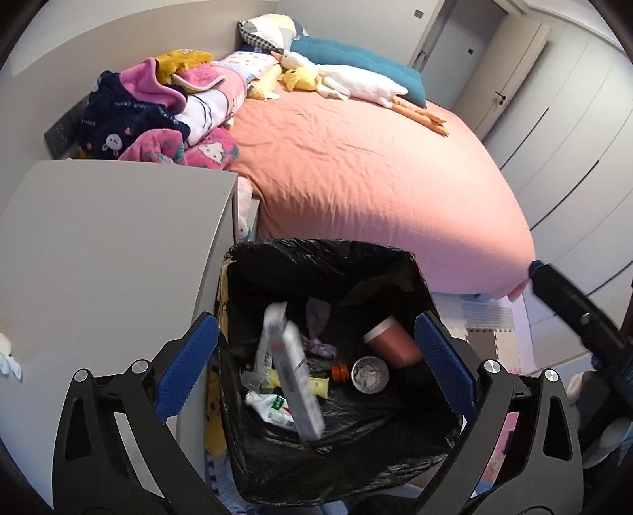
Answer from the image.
The photo places the orange sheet near <376, 178> at a depth of 81.6 cm.
The photo places the white-green wrapper near <271, 408> at a depth of 37.2 cm.
The photo places the reddish cup near <391, 340> at a depth of 44.4 cm.
